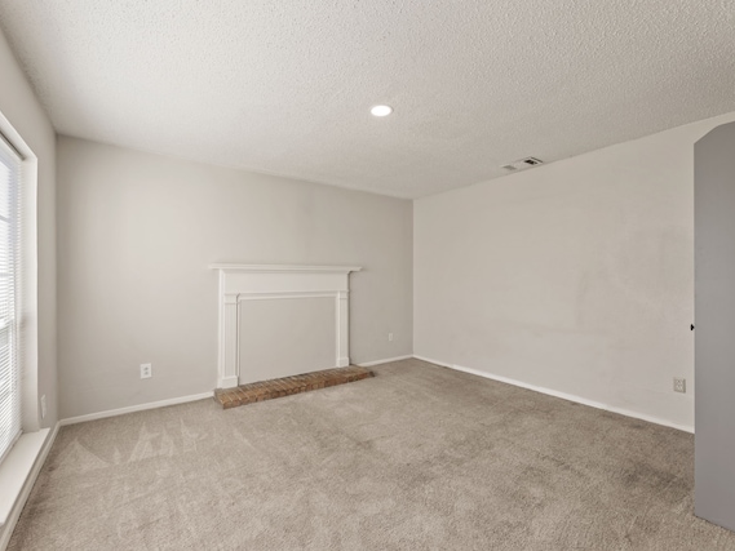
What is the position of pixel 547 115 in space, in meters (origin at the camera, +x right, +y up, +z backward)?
(1.28, 1.14, -2.56)

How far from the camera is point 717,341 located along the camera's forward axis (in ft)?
5.72

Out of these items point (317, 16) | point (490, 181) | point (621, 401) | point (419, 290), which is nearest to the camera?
point (317, 16)

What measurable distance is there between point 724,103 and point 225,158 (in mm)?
3891

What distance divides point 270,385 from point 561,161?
3723mm

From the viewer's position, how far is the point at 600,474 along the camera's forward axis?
2.16 meters

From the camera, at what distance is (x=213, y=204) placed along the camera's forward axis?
3.62 metres

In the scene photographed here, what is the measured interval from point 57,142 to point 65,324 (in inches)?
57.8

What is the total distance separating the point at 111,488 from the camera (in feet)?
6.61

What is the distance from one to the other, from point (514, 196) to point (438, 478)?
3.06 metres

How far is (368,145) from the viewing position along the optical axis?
3.16 metres

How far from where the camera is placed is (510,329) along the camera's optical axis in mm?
4039

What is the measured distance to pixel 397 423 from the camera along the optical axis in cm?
291

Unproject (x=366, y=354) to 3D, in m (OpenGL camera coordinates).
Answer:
(-0.02, -1.05, -4.79)

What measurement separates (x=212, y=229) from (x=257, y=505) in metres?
2.60

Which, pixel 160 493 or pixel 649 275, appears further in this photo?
pixel 649 275

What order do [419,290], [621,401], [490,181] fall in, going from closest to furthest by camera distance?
[621,401], [490,181], [419,290]

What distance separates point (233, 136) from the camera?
2920mm

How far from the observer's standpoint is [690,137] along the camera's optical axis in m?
2.74

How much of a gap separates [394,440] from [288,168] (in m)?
2.81

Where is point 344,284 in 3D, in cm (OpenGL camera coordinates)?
(-30, -11, -454)

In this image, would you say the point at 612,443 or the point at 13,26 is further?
the point at 612,443

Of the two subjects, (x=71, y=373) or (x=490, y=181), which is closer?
(x=71, y=373)
